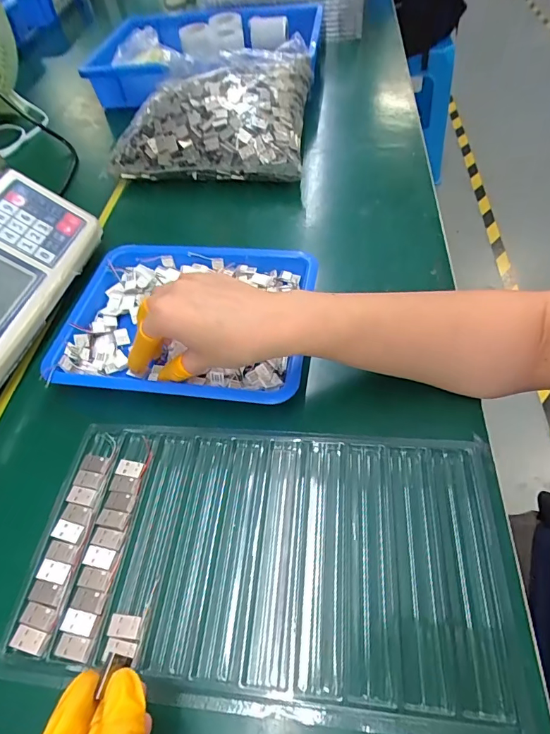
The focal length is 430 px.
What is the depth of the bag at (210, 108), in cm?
55.2
